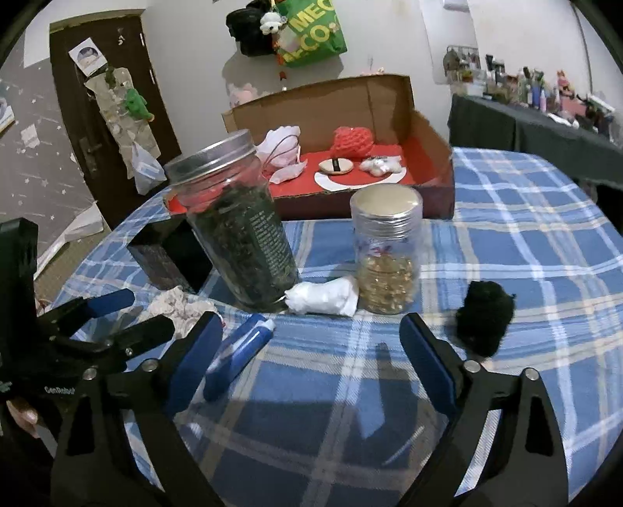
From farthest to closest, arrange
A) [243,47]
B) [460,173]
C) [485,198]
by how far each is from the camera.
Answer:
[243,47] → [460,173] → [485,198]

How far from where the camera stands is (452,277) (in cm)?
16.1

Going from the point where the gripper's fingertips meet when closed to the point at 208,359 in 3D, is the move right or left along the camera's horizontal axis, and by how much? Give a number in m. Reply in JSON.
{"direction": "left", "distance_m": 0.045}

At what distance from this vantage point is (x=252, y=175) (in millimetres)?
130

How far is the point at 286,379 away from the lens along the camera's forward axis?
135mm

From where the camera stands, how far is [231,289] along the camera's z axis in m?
0.17

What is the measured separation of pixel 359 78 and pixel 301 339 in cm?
42.0

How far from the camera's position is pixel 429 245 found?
0.623ft

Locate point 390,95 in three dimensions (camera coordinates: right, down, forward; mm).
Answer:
(145, -274, 349)

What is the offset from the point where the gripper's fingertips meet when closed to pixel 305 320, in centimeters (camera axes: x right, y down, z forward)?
(-0.4, 1.3, 3.2)

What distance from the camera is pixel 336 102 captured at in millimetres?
385

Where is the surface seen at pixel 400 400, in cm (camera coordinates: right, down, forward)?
(5.1, 8.4, 10.7)

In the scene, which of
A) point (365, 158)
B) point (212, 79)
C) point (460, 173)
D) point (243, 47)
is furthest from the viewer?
point (212, 79)

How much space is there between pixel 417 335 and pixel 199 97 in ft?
5.72

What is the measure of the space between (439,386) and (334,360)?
0.08 m

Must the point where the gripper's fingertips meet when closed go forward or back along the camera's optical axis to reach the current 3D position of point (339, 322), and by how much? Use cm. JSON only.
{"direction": "forward", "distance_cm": 2.5}

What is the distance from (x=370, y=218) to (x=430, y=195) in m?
0.12

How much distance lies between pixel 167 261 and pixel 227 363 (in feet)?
0.38

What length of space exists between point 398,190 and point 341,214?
11.0 centimetres

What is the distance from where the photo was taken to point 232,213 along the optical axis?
0.423 ft

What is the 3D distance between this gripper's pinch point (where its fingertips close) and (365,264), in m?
0.04

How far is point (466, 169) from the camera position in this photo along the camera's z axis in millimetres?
287

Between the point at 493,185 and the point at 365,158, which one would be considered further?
the point at 365,158

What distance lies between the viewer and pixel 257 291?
0.538 ft

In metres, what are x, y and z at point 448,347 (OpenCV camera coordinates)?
(0.054, 0.038, 0.076)

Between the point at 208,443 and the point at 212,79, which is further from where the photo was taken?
the point at 212,79

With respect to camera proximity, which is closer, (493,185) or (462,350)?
(462,350)
